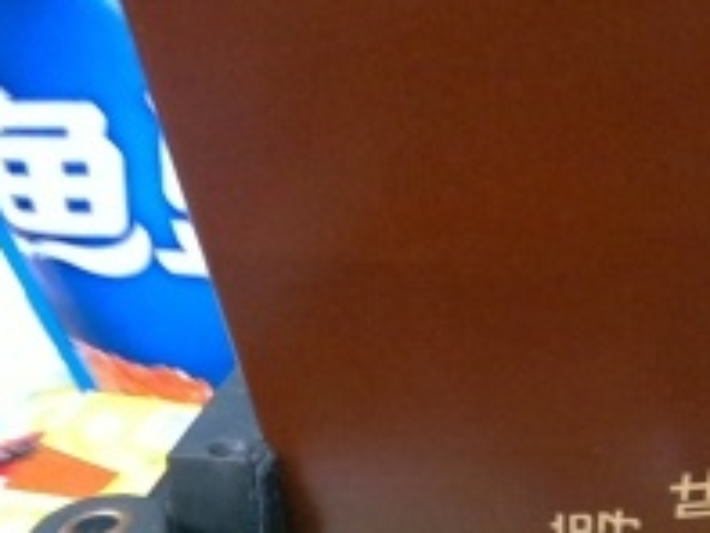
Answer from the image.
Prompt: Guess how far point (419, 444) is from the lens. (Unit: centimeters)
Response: Roughly 7.2 cm

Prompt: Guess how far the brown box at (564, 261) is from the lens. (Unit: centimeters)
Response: Roughly 6.1 cm

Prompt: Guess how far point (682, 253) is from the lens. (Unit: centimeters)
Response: Roughly 5.9 cm

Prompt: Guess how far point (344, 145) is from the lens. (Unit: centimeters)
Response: Roughly 5.8 cm

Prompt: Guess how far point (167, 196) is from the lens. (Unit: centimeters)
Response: Roughly 16.5 cm

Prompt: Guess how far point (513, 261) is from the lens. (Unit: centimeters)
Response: Roughly 6.1 cm

